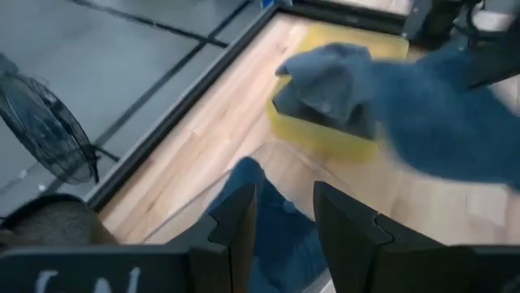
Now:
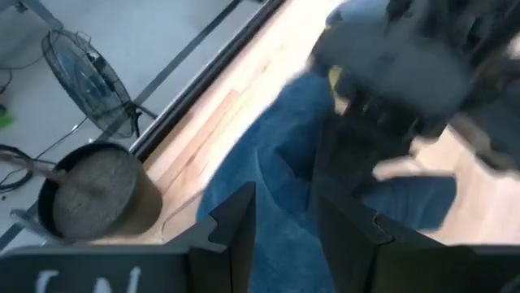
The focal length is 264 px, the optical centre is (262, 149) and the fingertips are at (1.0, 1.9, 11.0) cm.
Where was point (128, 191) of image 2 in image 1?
[84, 243]
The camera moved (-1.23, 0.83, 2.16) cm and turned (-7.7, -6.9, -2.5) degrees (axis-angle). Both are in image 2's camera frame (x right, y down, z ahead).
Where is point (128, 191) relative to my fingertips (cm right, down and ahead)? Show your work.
Same point in image 1: (84, 243)
Lens distortion: small
Corrected for the turn = (84, 243) rotated by (7.7, 6.9, 2.5) degrees = (129, 193)
Parallax in y = 193 - 191 = 2 px, too small to triangulate
Depth ≈ 30.0 cm
Right of the camera = (x - centre x) * depth / focal length = (128 - 262) * 30.0 / 264 = -15.2 cm
Down from the camera = (y - centre y) * depth / focal length = (191 - 149) * 30.0 / 264 = 4.8 cm
Offset = (right, down, depth) - fingertips = (-15.2, 4.8, 30.0) - (1.0, 1.9, 11.0) = (-16.2, 2.9, 19.0) cm
Between the fingers? no
